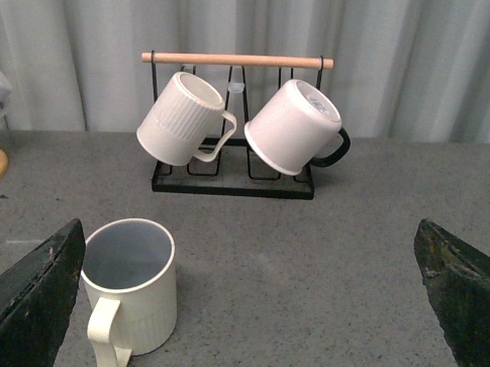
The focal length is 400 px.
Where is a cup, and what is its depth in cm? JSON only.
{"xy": [128, 265], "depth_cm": 41.1}
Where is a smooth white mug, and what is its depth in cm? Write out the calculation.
Position in the image: (299, 121)
Edges: (269, 164), (331, 102)
Size in the image = √((331 - 269)² + (164 - 102)²) = 88 px
Physical size ≈ 10.9 cm
Depth = focal length · physical size / size in the image = 400 · 10.9 / 88 = 49.5 cm
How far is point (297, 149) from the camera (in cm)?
47.9
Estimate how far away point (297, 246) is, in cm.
47.7
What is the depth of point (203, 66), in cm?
56.7
